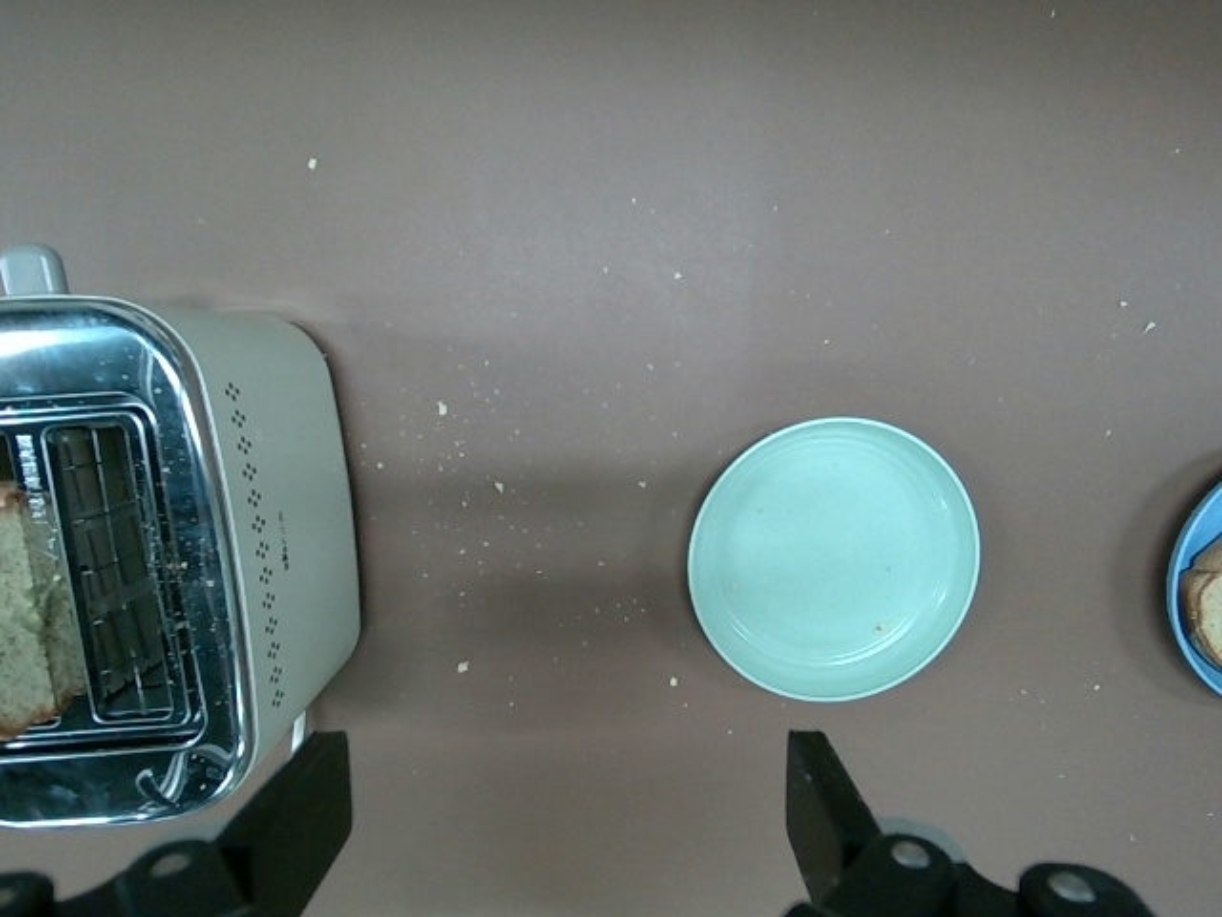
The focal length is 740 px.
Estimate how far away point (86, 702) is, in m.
0.341
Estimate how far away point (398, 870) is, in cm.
55.6
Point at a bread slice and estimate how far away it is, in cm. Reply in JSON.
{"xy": [41, 635], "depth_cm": 33.0}
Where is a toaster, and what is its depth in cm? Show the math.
Location: (172, 444)
Edges: (179, 306), (179, 814)
Size in the image = 814 - 306 = 508 px
Real size ≈ 24.2 cm
Distance from the camera = focal length · real size / size in the image = 740 · 24.2 / 508 = 35.3 cm
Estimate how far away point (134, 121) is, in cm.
47.1
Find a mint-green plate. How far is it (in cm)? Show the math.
Location: (833, 558)
Edges: (690, 559), (978, 559)
Size in the image = 978 - 690 = 288 px
Real size ≈ 19.8 cm
Distance from the camera = focal length · real size / size in the image = 740 · 19.8 / 288 = 50.9 cm
